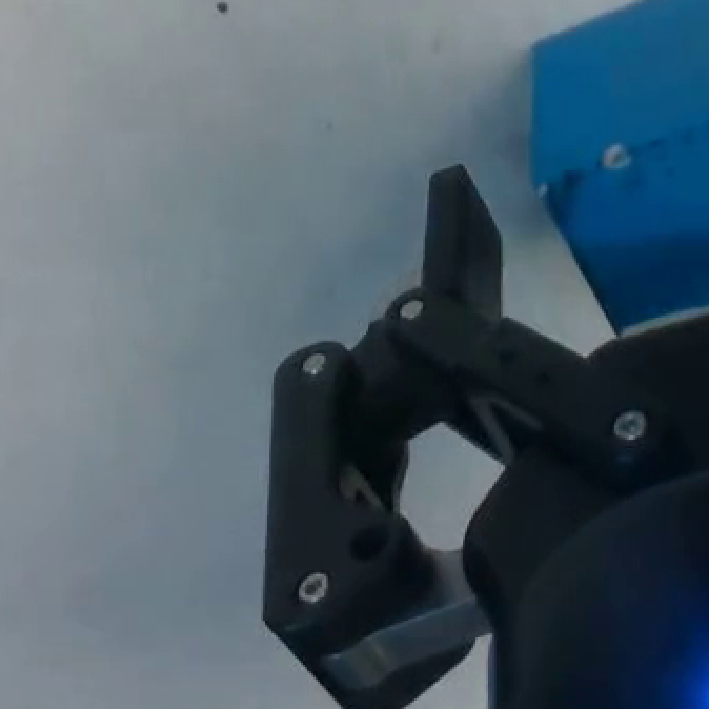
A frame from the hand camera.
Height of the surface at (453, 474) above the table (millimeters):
0
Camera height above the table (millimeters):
235
